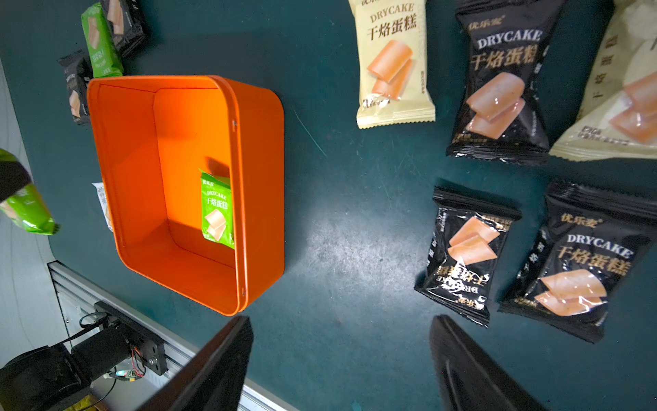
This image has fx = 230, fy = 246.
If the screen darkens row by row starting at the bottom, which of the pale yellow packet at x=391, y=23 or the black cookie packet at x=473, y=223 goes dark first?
the black cookie packet
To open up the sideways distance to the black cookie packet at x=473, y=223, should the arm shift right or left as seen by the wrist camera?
left
